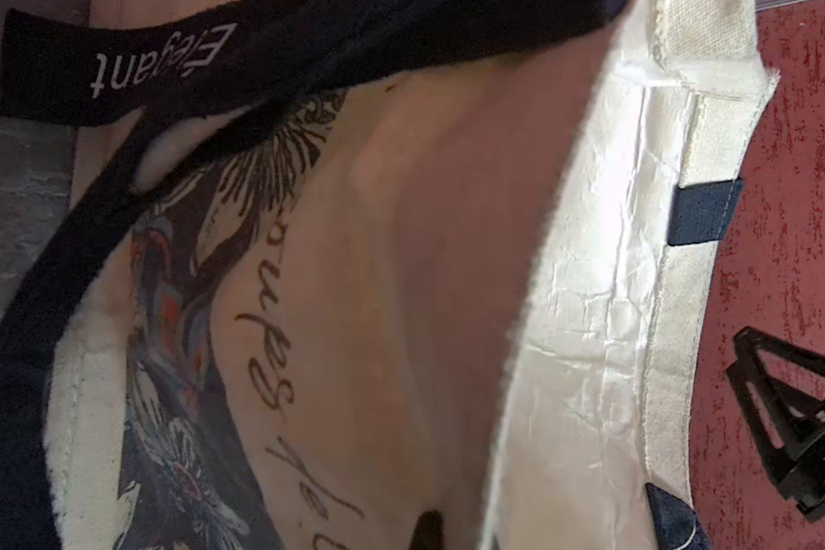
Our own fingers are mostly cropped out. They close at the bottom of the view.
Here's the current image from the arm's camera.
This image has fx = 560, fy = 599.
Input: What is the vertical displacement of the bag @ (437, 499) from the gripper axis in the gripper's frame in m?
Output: up 0.009 m
